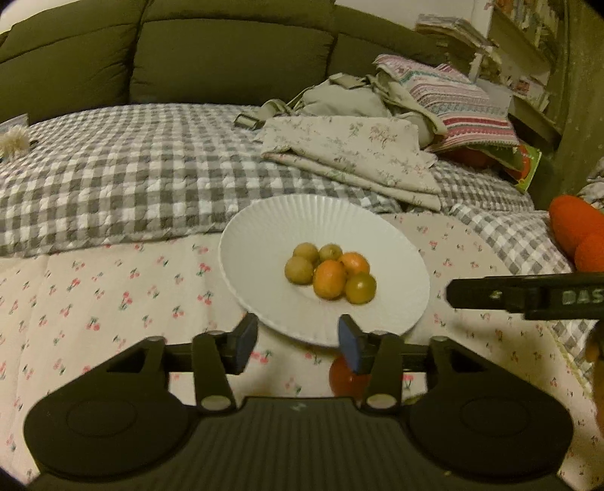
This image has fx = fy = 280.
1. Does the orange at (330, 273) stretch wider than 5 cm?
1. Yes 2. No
2.
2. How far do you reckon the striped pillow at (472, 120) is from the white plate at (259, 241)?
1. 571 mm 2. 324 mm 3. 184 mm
1.
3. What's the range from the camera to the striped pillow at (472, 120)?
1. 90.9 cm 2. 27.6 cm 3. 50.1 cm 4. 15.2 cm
3.
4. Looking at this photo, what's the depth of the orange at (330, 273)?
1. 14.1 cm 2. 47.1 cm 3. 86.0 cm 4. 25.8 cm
4.
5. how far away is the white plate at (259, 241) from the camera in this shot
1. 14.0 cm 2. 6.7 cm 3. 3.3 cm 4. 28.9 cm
4.
